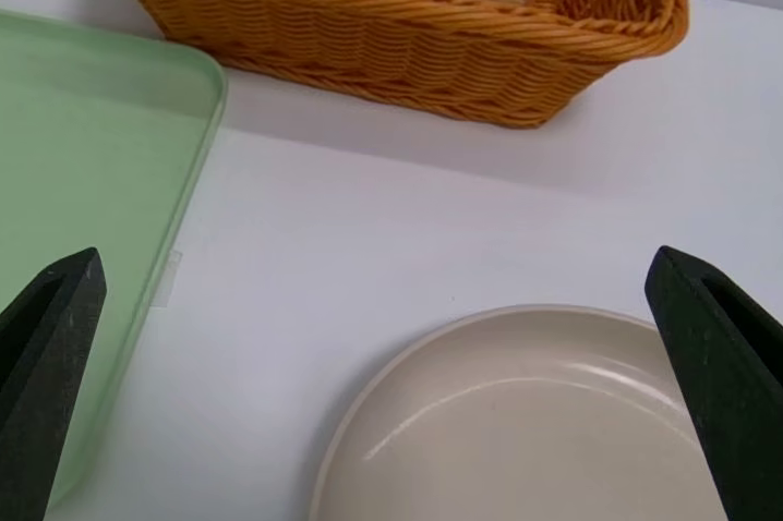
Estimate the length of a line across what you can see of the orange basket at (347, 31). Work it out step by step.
True size ≈ 26.4 cm
Edges: (152, 15), (687, 15)
Size in the image = 687 - 152 = 535 px
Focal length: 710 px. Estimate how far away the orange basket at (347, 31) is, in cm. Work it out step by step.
Depth = focal length · true size / size in the image = 710 · 26.4 / 535 = 35.0 cm
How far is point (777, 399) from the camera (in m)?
0.089
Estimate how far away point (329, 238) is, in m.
0.350
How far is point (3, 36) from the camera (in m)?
0.406
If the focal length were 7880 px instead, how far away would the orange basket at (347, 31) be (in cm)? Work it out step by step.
Depth = focal length · true size / size in the image = 7880 · 26.4 / 535 = 388.8 cm
